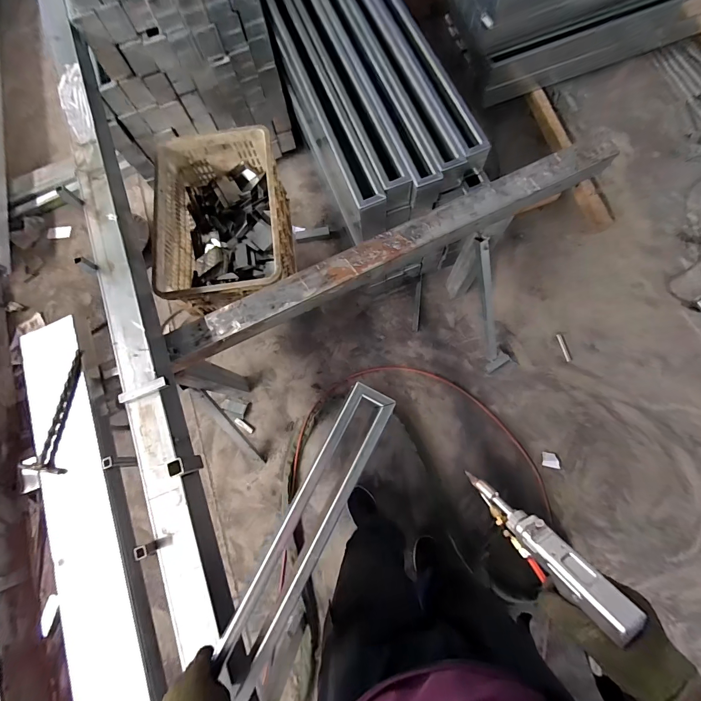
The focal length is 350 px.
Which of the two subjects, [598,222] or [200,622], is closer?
[200,622]

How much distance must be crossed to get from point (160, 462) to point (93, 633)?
1.206 ft

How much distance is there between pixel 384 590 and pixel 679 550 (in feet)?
4.046

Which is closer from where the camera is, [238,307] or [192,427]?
[238,307]

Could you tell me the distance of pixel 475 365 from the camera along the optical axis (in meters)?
1.452

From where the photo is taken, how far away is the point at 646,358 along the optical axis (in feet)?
4.619

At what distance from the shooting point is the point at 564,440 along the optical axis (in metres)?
1.354

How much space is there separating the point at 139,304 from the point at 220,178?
585 millimetres

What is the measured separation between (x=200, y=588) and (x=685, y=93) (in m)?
2.505

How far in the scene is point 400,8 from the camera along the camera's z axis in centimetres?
106.0

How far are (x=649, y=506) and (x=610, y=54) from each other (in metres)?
1.995

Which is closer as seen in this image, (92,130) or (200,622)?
(200,622)

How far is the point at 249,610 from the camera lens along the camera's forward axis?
546mm

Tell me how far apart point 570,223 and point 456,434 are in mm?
1050

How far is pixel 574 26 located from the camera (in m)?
1.836

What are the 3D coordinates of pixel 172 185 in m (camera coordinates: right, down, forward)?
(-0.553, -0.510, 1.077)

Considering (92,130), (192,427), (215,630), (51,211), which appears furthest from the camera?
(51,211)

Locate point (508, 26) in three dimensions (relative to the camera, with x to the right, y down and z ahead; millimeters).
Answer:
(859, -1765, 1891)

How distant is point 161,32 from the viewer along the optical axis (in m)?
1.120

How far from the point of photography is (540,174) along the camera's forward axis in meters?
0.911

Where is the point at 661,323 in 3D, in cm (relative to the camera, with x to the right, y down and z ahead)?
(127.5, -10.9, 142.4)

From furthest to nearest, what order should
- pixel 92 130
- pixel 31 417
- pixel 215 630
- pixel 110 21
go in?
pixel 110 21 → pixel 92 130 → pixel 31 417 → pixel 215 630

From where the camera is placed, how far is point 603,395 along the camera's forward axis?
137.8 centimetres
